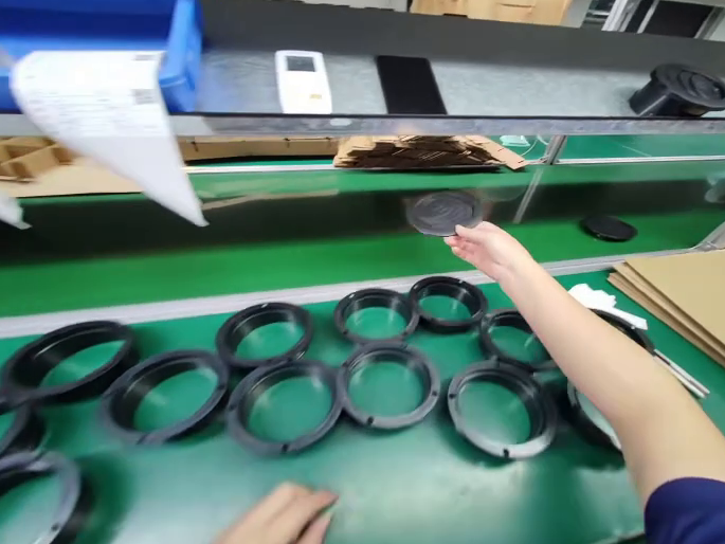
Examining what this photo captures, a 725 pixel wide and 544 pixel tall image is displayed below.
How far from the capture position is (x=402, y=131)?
33.9 centimetres

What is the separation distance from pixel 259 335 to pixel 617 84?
0.74 metres

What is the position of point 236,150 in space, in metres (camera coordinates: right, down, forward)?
(-0.383, -0.490, 1.007)

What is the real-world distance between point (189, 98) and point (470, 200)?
1.265 feet

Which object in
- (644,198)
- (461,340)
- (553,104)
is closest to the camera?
(553,104)

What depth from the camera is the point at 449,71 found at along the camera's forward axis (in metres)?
0.40

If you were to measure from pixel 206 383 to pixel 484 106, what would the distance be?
0.59 metres

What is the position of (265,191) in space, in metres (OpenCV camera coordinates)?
(-0.347, -0.389, 1.217)

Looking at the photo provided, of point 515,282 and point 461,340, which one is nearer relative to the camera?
point 515,282

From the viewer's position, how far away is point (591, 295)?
60.3 centimetres

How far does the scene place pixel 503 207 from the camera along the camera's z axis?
163.7 cm

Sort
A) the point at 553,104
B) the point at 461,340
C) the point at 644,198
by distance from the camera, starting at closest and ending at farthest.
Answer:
the point at 553,104, the point at 461,340, the point at 644,198

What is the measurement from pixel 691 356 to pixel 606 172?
1221mm

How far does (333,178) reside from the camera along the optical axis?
1187mm

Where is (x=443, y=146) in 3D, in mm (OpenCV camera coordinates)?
(247, -514, 956)

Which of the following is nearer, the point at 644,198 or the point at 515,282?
the point at 515,282

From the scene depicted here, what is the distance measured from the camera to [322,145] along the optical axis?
1.05 metres

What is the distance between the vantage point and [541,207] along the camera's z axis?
1359 millimetres

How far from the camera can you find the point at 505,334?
0.53 m

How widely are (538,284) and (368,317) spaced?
0.26 m

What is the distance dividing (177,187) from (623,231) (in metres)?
0.90

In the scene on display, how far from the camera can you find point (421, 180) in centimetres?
119.1
